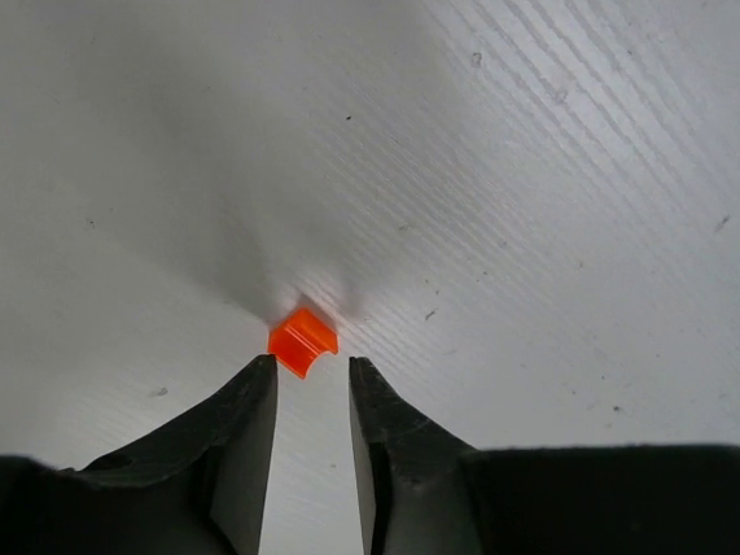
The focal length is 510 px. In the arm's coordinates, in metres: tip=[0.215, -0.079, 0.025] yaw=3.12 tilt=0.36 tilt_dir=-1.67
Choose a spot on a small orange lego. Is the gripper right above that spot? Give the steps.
Small orange lego: at (303, 336)
Spot straight below the gripper: (309, 345)
Error right in the picture ≈ -0.002 m
Error up in the picture ≈ 0.004 m
Picture right, in the arm's axes = (cos(yaw), sin(yaw)) = (cos(3.12), sin(3.12)) = (-1.000, 0.022)
Picture up, in the arm's axes = (-sin(yaw), cos(yaw)) = (-0.022, -1.000)
Move = error right × picture right + error up × picture up = -0.002 × (-1.000, 0.022) + 0.004 × (-0.022, -1.000) = (0.002, -0.004) m
New position = tip + move = (0.215, -0.079) + (0.002, -0.004) = (0.217, -0.083) m
Distance to move = √(0.002² + (-0.004)²) = 0.004 m
Lined up (within 0.02 m)? 0.004 < 0.02, so yes
